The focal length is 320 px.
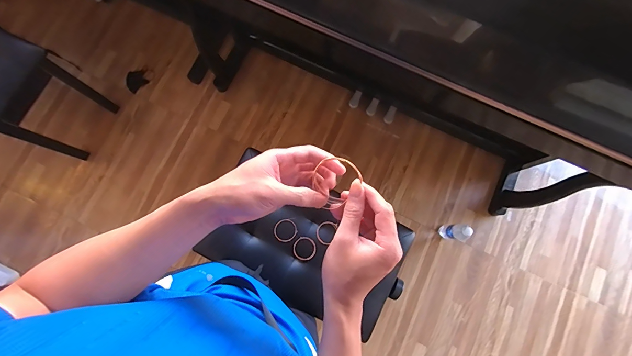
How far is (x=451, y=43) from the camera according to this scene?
1.569 m

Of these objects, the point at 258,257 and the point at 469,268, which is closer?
the point at 258,257

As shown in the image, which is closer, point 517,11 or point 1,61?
point 1,61

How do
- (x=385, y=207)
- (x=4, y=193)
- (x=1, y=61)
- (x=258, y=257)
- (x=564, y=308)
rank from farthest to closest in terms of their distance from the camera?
(x=4, y=193) → (x=564, y=308) → (x=1, y=61) → (x=258, y=257) → (x=385, y=207)

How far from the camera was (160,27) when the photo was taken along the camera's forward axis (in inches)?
63.99

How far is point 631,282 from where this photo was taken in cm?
138.6

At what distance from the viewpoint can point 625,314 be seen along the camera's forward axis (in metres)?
1.361

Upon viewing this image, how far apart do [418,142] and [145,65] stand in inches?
54.41

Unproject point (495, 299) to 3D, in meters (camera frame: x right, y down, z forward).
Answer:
(0.765, 0.519, 1.364)

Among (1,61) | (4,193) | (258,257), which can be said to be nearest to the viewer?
(258,257)

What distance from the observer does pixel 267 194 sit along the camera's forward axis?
32.8cm

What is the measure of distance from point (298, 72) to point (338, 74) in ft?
0.655

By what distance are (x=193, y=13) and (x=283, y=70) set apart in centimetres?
44.9

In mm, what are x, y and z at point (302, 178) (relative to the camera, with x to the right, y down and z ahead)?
(-16, 0, 394)

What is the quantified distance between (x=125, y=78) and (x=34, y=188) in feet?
2.205

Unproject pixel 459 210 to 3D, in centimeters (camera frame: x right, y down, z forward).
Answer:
(64.3, 14.4, 143.2)

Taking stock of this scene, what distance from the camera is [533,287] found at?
4.529 feet

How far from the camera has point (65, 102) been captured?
1.613 metres

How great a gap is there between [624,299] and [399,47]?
4.984 ft

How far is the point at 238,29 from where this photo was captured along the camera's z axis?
148.7 cm

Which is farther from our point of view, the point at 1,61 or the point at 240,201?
the point at 1,61

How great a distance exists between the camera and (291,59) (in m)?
1.546

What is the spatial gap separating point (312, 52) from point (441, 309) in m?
1.276
